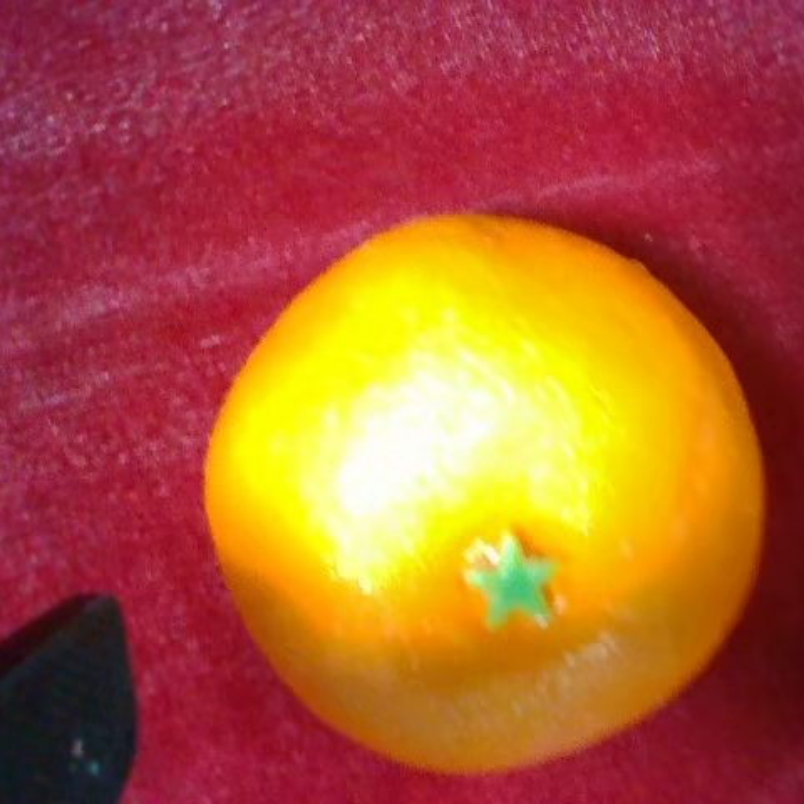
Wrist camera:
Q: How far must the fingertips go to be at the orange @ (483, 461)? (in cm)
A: About 2.6 centimetres from the orange @ (483, 461).
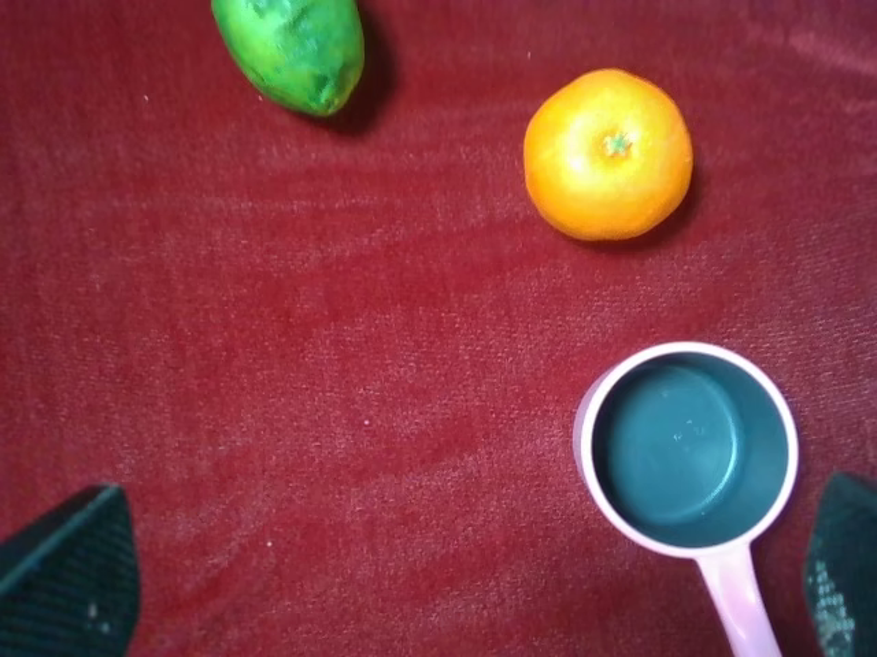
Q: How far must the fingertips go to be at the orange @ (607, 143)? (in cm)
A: About 26.1 centimetres from the orange @ (607, 143).
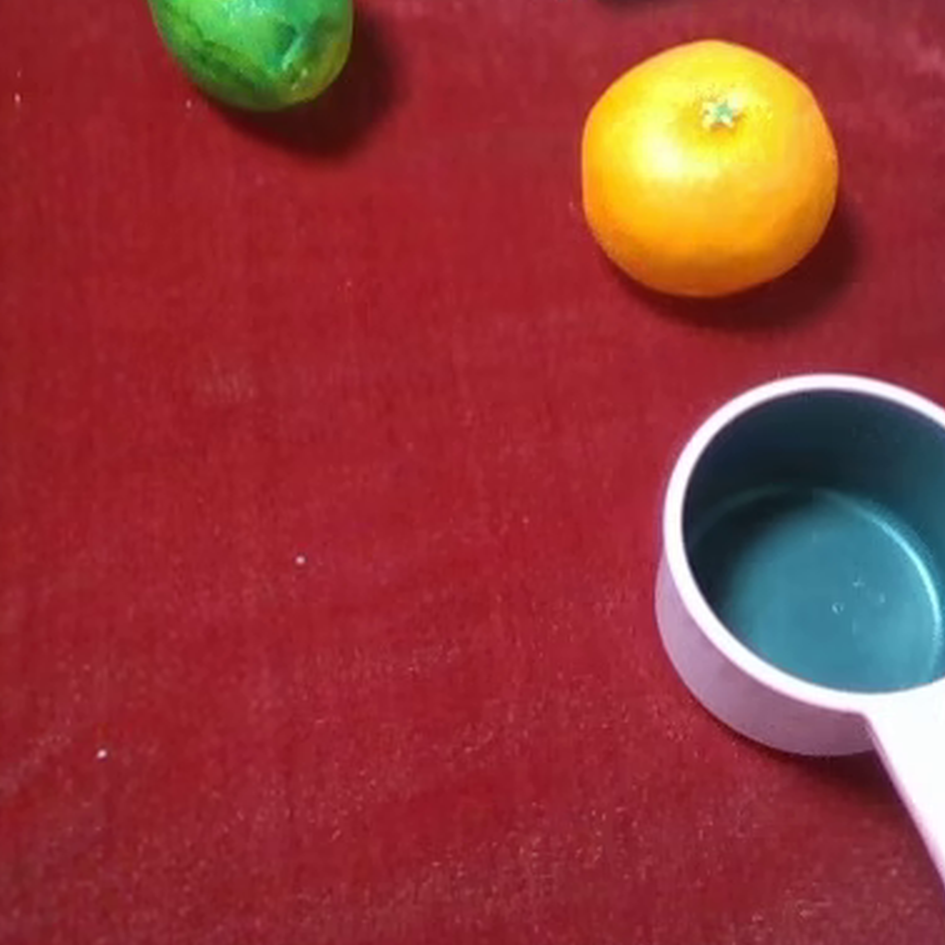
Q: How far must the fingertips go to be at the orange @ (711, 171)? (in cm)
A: About 31.7 centimetres from the orange @ (711, 171).
